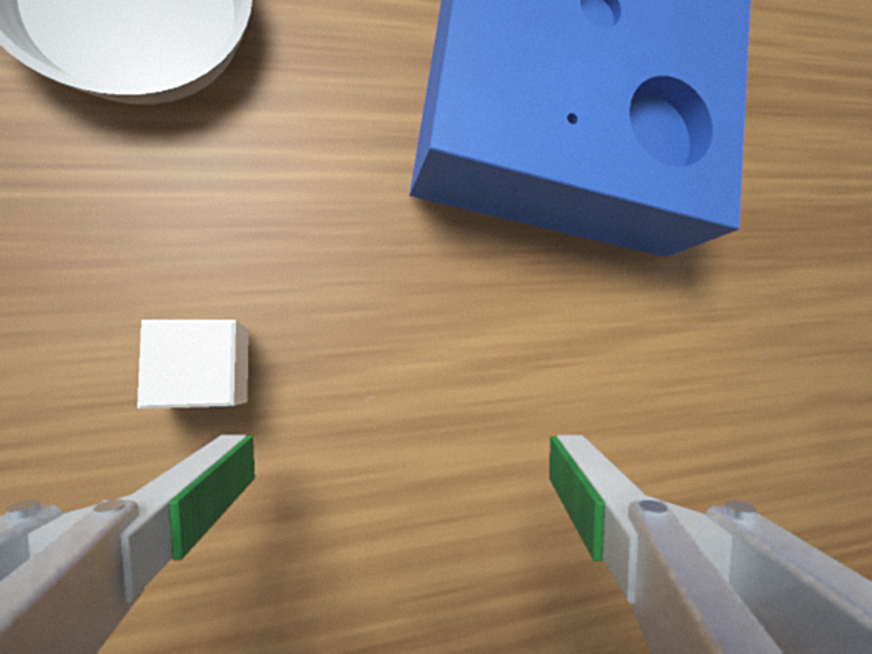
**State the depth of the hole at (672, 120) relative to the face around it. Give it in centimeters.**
1.1 cm

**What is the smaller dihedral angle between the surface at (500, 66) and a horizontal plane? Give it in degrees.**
0°

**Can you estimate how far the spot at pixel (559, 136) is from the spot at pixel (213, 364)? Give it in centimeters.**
13.3 cm

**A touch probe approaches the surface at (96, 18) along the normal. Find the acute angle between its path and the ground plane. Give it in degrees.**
90°

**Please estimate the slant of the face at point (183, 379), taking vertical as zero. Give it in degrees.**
90°

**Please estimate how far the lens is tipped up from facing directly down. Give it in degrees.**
15°

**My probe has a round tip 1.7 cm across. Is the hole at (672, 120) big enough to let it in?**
yes

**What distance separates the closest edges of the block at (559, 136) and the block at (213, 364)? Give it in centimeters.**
7.9 cm

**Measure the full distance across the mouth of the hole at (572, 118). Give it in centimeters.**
0.4 cm

